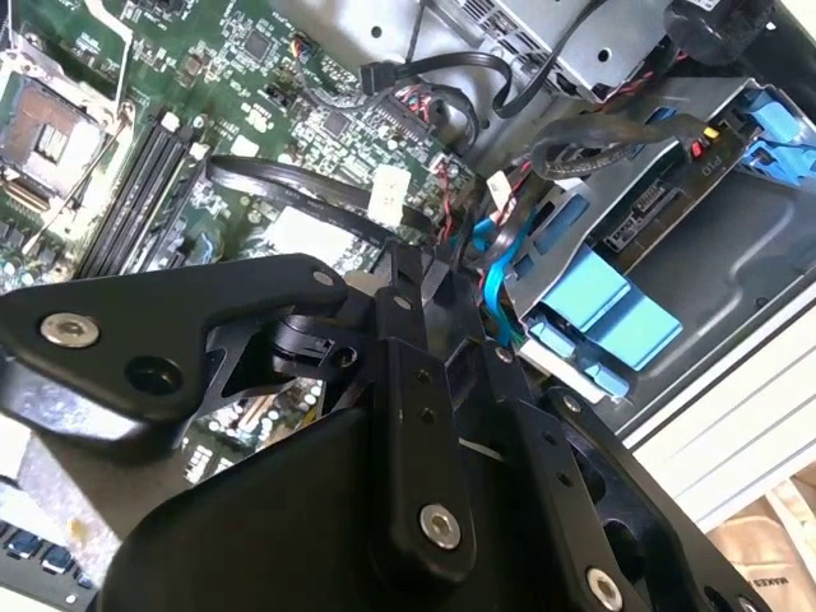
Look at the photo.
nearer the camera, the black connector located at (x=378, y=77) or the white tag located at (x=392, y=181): The white tag
